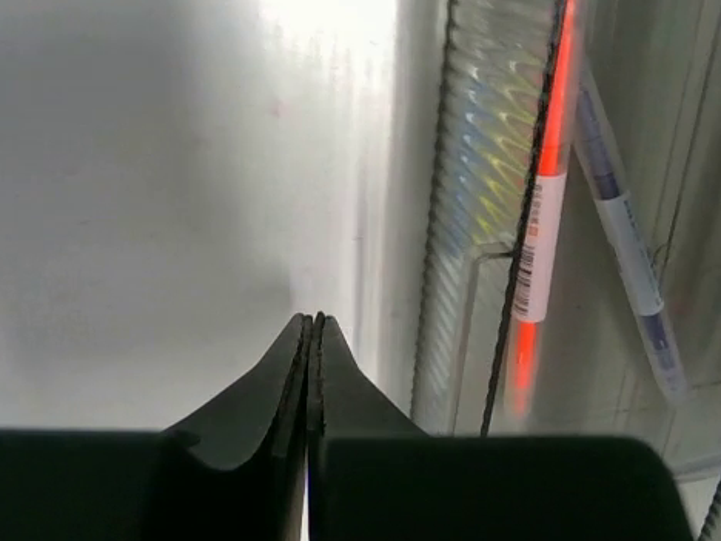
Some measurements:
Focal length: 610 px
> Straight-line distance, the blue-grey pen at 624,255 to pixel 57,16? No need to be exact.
0.17 meters
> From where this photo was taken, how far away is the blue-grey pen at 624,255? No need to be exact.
0.19 meters
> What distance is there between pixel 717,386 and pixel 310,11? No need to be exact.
0.21 meters
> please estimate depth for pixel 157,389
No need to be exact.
0.19 meters
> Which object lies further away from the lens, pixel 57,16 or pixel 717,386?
Pixel 717,386
